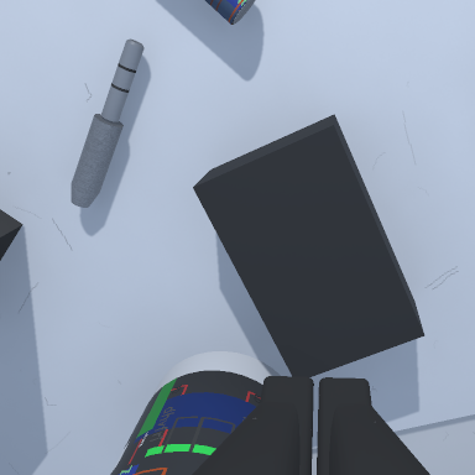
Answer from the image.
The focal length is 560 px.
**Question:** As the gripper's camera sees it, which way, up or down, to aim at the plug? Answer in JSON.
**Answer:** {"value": "up"}

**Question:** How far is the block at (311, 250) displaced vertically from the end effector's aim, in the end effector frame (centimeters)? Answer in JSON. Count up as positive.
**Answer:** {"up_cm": 0.4}

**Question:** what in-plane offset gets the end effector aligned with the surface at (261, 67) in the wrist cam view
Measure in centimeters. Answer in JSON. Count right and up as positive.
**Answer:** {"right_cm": -2.1, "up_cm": 6.3}

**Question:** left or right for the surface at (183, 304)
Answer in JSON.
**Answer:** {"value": "left"}

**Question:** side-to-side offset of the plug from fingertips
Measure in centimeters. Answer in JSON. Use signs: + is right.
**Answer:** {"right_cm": -7.7}

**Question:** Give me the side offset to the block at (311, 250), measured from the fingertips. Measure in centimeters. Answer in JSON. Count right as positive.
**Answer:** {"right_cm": -0.3}

